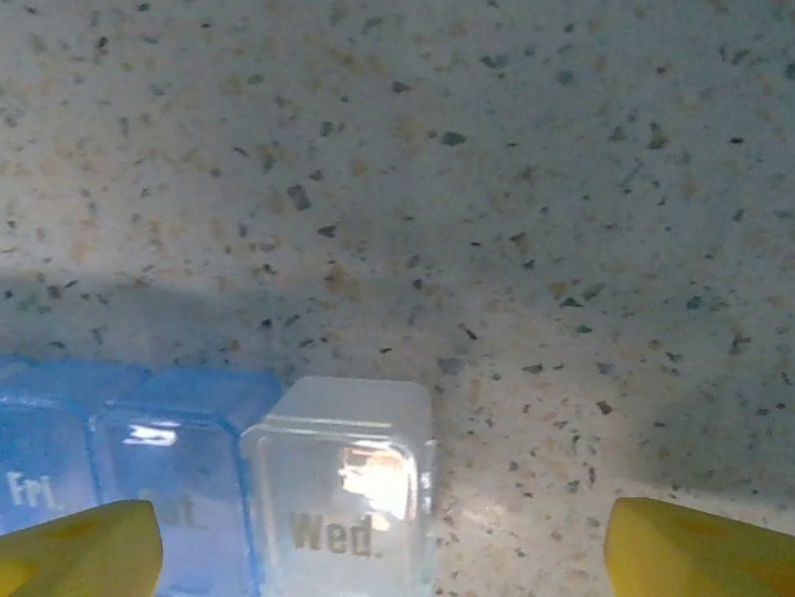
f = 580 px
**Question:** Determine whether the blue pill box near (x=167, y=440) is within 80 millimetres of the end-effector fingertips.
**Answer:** yep

